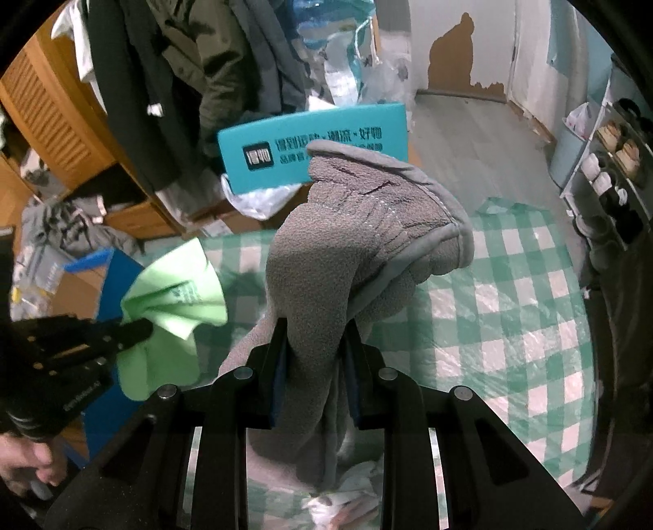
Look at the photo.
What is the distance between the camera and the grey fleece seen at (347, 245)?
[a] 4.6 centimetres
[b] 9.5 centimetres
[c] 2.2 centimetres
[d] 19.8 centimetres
[b]
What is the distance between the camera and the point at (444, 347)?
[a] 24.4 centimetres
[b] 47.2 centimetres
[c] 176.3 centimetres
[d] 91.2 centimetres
[a]
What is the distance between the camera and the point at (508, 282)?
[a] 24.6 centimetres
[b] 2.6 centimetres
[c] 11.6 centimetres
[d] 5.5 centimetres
[a]
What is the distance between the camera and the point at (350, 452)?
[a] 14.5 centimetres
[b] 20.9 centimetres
[b]
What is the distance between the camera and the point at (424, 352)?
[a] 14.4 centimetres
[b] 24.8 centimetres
[b]
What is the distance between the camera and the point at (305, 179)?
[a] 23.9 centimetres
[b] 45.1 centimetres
[b]
